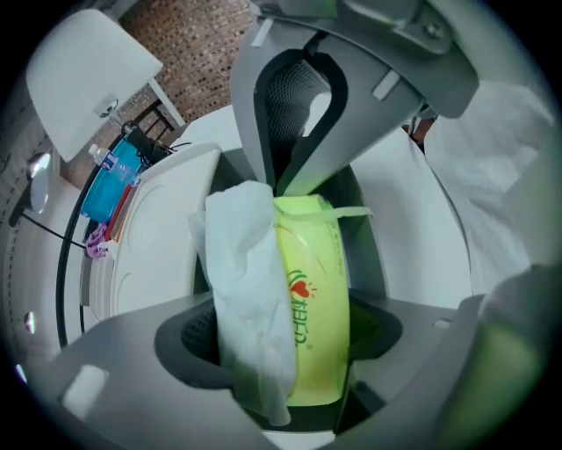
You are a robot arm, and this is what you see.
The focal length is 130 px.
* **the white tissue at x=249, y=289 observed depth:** 0.070 metres
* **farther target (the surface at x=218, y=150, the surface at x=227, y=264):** the surface at x=218, y=150
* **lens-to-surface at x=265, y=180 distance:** 0.089 metres
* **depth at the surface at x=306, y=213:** 0.096 metres
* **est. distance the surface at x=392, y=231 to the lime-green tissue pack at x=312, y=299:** 0.124 metres
